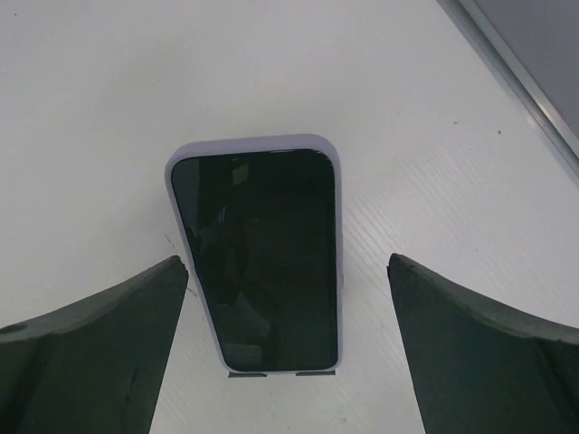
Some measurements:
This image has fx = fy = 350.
<question>From the wrist camera view, how far is the phone at (256, 201) from the fingertips in centimeters?</question>
<answer>3.2</answer>
